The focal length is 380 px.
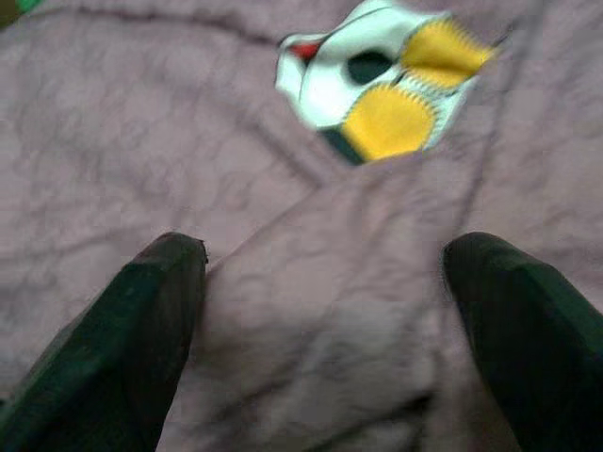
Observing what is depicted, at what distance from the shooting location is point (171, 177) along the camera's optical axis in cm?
13.4

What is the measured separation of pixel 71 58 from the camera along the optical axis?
174 mm

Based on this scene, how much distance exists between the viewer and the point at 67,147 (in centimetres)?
14.9

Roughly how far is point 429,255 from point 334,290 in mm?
27

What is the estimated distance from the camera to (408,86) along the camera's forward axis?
0.456 feet

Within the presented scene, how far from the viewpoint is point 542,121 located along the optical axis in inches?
4.53

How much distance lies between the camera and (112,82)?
0.532 feet

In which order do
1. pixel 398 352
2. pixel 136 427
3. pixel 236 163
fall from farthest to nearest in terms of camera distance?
pixel 236 163 > pixel 398 352 > pixel 136 427

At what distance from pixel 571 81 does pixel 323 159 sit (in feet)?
0.267

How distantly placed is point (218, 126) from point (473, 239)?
0.098m

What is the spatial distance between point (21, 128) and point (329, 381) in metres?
0.159

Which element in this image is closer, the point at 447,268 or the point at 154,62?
the point at 447,268

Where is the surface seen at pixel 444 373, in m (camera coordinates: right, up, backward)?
(0.031, -0.033, -0.083)

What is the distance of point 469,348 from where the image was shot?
86mm

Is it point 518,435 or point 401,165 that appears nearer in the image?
point 518,435

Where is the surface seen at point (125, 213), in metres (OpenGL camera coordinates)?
(-0.060, 0.003, -0.130)

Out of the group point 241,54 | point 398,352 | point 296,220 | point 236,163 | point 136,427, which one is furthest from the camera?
point 241,54

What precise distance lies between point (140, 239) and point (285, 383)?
6.8 cm

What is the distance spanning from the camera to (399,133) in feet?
0.429

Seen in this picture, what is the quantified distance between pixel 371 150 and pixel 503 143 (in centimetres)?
4.0

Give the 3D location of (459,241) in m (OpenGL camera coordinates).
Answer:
(0.038, -0.005, -0.092)

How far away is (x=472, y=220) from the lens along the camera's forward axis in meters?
0.103

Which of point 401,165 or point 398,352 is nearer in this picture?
point 398,352
